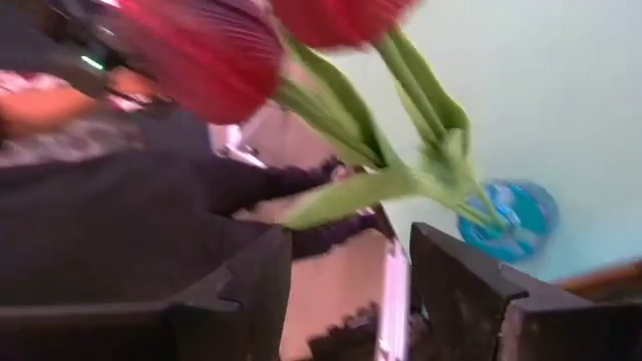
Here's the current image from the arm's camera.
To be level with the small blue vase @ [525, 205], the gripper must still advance 143 mm.
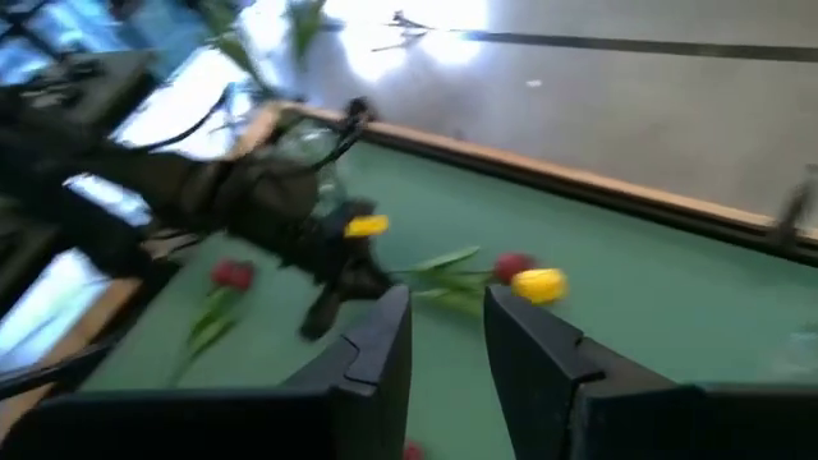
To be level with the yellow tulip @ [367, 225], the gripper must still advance 300 mm.
